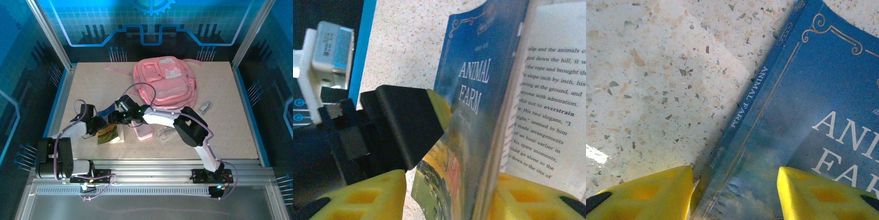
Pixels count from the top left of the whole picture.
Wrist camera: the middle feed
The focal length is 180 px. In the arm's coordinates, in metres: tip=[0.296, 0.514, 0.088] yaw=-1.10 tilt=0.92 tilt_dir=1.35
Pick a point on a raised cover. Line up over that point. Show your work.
Raised cover: at (446, 197)
Going straight down, the gripper lands at: (507, 158)
Error right in the image ~ -0.038 m
Error up in the image ~ -0.032 m
Image right, in the arm's axes = (cos(yaw), sin(yaw)) = (cos(-1.10), sin(-1.10)) = (0.454, -0.891)
Image up, in the arm's axes = (-sin(yaw), cos(yaw)) = (0.891, 0.454)
Move = error right * image right + error up * image up = -0.038 * (0.454, -0.891) + (-0.032) * (0.891, 0.454) = (-0.046, 0.019) m
New position = tip + move = (0.296, 0.514) + (-0.046, 0.019) = (0.250, 0.533) m
Length of the move = sqrt((-0.046)**2 + 0.019**2) = 0.050 m
Lined up to begin with (within 0.02 m)? 0.050 >= 0.02, so no
